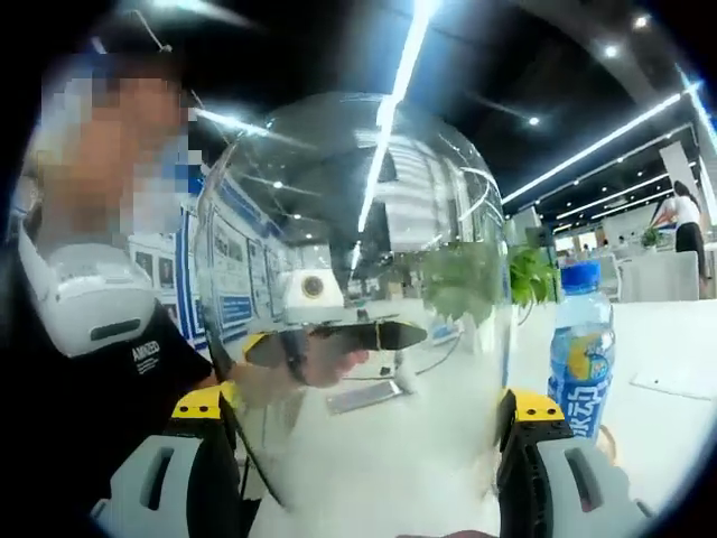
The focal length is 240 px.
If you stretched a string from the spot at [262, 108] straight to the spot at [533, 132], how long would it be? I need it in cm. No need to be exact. roughly 334 cm
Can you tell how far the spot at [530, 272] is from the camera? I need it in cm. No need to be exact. About 47 cm.
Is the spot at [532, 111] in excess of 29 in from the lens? Yes.
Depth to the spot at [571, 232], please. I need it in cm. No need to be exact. About 403 cm.
